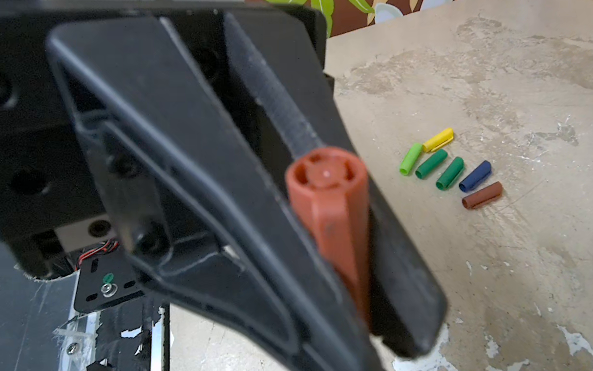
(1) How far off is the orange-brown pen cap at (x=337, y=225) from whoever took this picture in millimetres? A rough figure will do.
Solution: around 48 millimetres
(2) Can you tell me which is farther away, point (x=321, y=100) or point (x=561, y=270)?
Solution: point (x=561, y=270)
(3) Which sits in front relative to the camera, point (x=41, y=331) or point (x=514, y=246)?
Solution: point (x=514, y=246)
